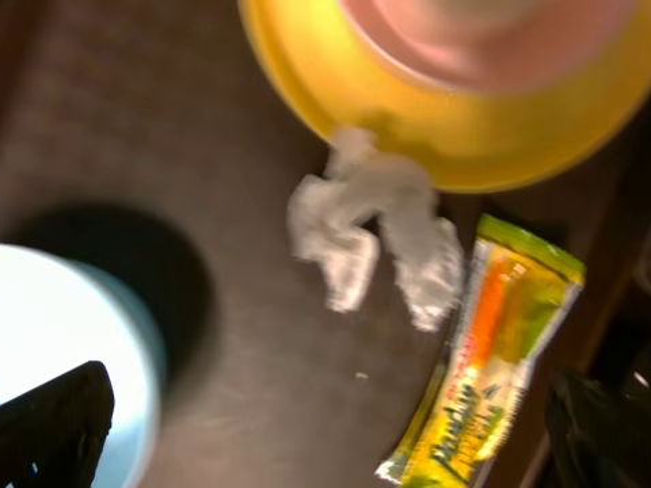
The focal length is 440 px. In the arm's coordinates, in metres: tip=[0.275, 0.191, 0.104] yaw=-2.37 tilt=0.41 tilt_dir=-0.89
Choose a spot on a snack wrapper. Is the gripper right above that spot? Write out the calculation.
Snack wrapper: pixel (490, 359)
Where the gripper would land: (314, 311)
Error right in the image ≈ 0.079 m
Error up in the image ≈ -0.019 m
Image right, in the arm's axes = (cos(yaw), sin(yaw)) = (cos(-2.37), sin(-2.37)) = (-0.717, -0.697)
Image up, in the arm's axes = (-sin(yaw), cos(yaw)) = (0.697, -0.717)
Move = error right × image right + error up × image up = 0.079 × (-0.717, -0.697) + (-0.019) × (0.697, -0.717) = (-0.070, -0.041) m
New position = tip + move = (0.275, 0.191) + (-0.070, -0.041) = (0.205, 0.150) m
Distance to move = √((-0.070)² + (-0.041)²) = 0.081 m
Lined up (within 0.02 m)? 0.081 ≥ 0.02, so no
